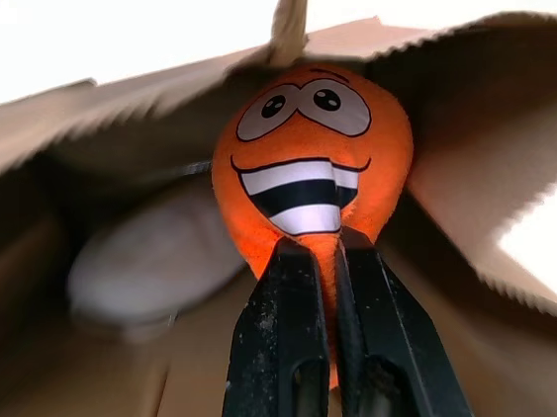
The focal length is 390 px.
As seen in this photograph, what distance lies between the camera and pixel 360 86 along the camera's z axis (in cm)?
11.7

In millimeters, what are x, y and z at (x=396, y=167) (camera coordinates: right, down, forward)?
(34, -12, 111)

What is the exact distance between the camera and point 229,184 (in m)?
0.11

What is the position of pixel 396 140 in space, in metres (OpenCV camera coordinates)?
(0.034, -0.020, 0.113)

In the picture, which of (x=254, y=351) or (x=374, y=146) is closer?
(x=254, y=351)

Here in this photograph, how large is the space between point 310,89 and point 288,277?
0.06m

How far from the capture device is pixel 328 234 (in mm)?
89

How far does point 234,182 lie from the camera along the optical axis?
10.9 cm

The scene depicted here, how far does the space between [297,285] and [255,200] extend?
35 mm

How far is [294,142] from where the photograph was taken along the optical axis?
3.95 inches

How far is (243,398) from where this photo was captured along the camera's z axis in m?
0.06

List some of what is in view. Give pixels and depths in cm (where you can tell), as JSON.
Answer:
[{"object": "white egg plush", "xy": [152, 261]}, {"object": "carrot plush", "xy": [311, 159], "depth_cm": 9.7}]

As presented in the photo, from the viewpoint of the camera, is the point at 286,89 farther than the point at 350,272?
Yes

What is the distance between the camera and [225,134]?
12.3cm

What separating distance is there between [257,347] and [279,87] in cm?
8.1

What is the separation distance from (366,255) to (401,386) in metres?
0.03

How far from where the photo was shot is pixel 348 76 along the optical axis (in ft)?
0.39
